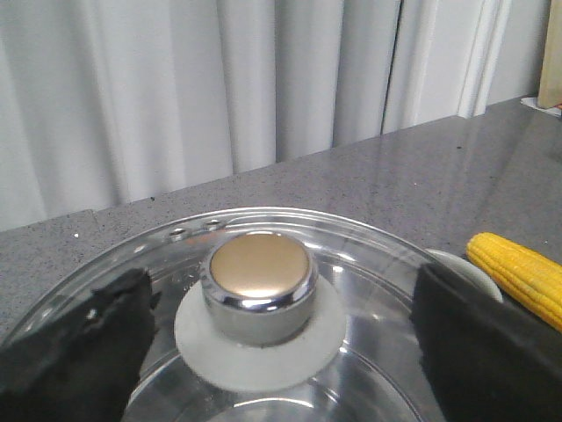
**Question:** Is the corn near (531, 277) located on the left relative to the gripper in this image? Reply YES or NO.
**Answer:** NO.

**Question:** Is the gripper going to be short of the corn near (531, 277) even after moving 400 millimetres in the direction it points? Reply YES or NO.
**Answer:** NO.

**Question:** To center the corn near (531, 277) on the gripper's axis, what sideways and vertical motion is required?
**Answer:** 229 millimetres to the right, then 137 millimetres down.

